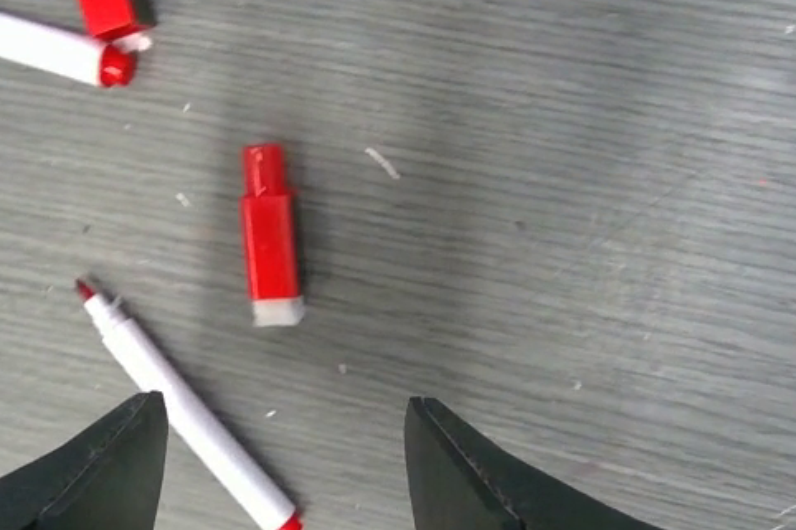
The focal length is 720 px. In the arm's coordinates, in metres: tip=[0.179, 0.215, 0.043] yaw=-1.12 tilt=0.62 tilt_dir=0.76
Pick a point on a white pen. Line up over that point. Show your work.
White pen: at (266, 504)
Where the gripper would land: (311, 362)
Error right in the picture ≈ -0.010 m
Error up in the picture ≈ -0.037 m
Picture right, in the arm's axes = (cos(yaw), sin(yaw)) = (cos(-1.12), sin(-1.12)) = (0.436, -0.900)
Picture up, in the arm's axes = (-sin(yaw), cos(yaw)) = (0.900, 0.436)
Move = error right × picture right + error up × picture up = -0.010 × (0.436, -0.900) + (-0.037) × (0.900, 0.436) = (-0.038, -0.007) m
Goal = tip + move = (0.179, 0.215) + (-0.038, -0.007) = (0.141, 0.208) m
Length of the move = √((-0.038)² + (-0.007)²) = 0.039 m
Lined up already (within 0.02 m)? 0.039 ≥ 0.02, so no
